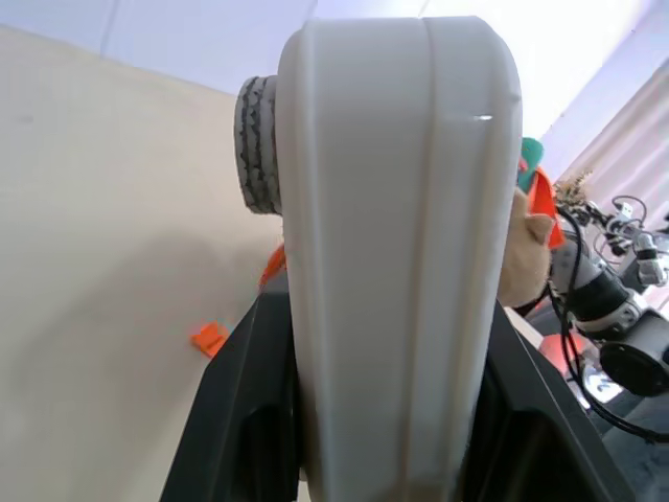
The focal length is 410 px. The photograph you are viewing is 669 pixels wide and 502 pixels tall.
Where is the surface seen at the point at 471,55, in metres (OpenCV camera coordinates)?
(0.020, -0.028, 0.058)

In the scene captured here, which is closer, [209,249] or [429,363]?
[429,363]

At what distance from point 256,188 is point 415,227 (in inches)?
1.01

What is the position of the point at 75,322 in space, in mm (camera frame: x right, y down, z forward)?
(-147, 40, 232)

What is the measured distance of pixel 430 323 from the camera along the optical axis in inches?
2.27

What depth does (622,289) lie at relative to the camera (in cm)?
39.9

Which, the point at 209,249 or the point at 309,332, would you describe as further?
the point at 209,249

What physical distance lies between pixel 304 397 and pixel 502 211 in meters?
0.039

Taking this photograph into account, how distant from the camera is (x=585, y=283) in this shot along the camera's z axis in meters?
0.397

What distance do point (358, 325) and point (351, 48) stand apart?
40mm

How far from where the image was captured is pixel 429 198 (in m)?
0.058

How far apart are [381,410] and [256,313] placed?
2.6 centimetres

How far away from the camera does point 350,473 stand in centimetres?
6.4

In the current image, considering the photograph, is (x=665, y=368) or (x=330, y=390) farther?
(x=665, y=368)

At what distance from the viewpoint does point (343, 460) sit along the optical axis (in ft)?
0.208

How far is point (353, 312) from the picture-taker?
0.058m

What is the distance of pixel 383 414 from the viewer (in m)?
0.061

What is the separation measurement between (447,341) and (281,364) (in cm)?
2.4

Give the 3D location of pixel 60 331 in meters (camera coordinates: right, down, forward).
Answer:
(-0.150, 0.043, 0.223)

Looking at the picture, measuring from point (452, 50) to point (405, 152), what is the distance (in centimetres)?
1.6

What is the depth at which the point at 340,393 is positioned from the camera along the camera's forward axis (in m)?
0.060
